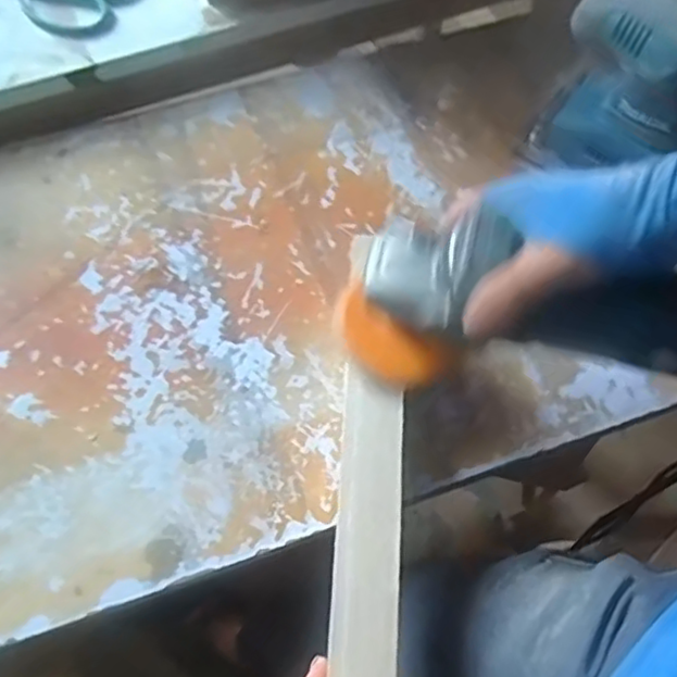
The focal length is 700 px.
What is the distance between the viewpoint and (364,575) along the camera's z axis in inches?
16.56

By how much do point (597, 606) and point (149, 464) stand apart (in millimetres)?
323

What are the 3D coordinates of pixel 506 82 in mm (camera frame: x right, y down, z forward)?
(162, -244, 694)

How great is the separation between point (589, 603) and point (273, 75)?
0.55 m

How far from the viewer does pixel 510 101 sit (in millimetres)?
679

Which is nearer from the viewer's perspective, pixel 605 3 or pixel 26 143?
pixel 605 3

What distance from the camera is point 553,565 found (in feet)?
1.61

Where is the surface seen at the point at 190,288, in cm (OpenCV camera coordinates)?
(-12.2, -4.0, 59.2)

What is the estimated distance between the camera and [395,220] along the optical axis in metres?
0.62

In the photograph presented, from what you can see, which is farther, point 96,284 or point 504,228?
point 96,284

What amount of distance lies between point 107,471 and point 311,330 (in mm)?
189

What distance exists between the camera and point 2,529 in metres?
0.49

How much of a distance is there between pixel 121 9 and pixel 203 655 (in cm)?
89.0

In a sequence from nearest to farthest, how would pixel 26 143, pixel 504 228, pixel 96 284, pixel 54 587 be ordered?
pixel 504 228 < pixel 54 587 < pixel 96 284 < pixel 26 143

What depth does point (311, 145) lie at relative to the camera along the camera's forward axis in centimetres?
66.8

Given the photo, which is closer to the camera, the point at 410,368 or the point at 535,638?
the point at 535,638

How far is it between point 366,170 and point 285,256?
0.12m

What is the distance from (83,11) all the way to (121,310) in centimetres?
30.8

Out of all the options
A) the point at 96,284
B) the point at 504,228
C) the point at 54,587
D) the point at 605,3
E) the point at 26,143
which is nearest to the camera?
the point at 504,228

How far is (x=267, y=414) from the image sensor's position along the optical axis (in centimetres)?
53.4

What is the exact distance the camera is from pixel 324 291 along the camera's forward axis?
1.932 ft

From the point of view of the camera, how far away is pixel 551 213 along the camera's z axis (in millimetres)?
404

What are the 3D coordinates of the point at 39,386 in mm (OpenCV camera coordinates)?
(-231, 38, 552)
